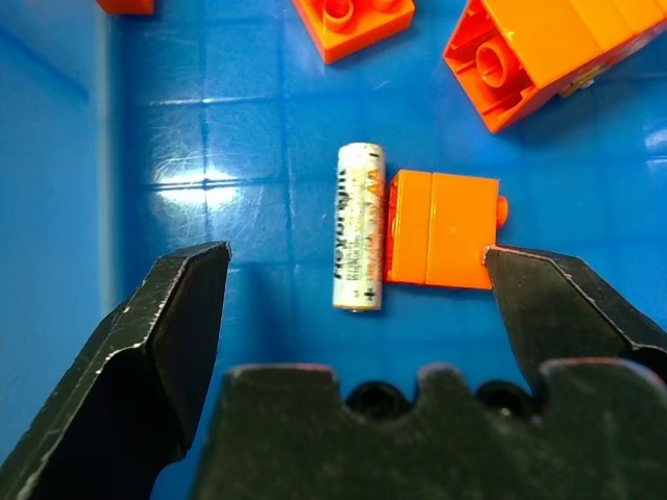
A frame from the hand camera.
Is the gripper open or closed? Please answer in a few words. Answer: The gripper is open.
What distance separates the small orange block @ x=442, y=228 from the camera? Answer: 108 mm
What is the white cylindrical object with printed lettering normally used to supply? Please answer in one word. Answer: Power
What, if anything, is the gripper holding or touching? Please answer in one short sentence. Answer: The gripper is not holding anything, although its right finger appears to be at the edge of an orange block.
